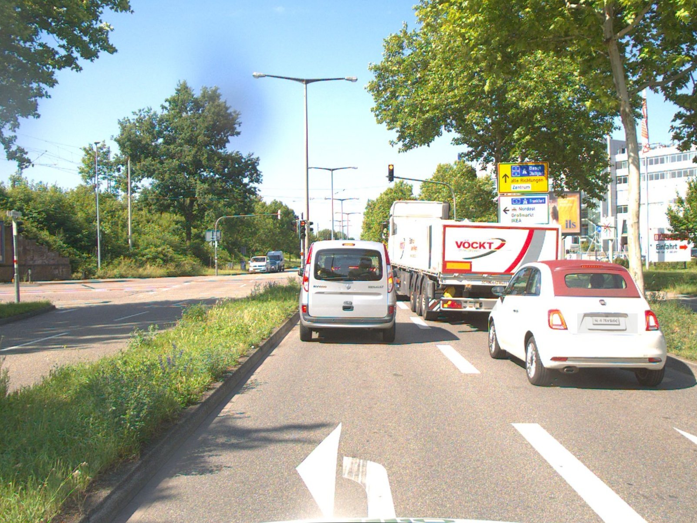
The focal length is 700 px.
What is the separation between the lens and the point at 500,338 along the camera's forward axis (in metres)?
10.7

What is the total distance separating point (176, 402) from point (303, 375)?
10.8 feet

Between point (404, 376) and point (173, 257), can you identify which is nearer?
point (404, 376)

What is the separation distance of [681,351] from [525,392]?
12.3 ft

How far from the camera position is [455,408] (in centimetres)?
720

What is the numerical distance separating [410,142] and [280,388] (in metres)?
23.1

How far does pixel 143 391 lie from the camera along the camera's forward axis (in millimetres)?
4979

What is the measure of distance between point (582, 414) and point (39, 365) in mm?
7894

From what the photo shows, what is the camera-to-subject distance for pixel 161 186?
78972mm

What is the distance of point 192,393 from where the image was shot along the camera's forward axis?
6.59m

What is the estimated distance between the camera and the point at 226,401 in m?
7.46

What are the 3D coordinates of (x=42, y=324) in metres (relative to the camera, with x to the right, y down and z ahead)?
(-8.22, 1.61, 19.09)

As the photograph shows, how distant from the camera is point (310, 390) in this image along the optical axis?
8.08 m

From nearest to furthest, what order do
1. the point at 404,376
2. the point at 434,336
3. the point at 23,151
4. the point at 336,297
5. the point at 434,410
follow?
1. the point at 434,410
2. the point at 404,376
3. the point at 336,297
4. the point at 434,336
5. the point at 23,151

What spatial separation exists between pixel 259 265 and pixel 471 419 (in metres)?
70.7

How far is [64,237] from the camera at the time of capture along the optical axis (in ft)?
184

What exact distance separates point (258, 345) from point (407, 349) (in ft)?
8.21

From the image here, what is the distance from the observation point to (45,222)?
182ft

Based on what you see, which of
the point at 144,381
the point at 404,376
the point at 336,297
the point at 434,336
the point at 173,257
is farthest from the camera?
the point at 173,257

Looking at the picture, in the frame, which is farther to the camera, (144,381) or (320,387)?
(320,387)

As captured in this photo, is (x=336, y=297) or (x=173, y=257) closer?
(x=336, y=297)

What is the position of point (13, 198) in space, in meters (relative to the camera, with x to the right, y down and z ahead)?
(-26.50, -4.77, 56.17)

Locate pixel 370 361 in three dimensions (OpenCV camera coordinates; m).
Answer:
(0.32, 1.38, 10.18)
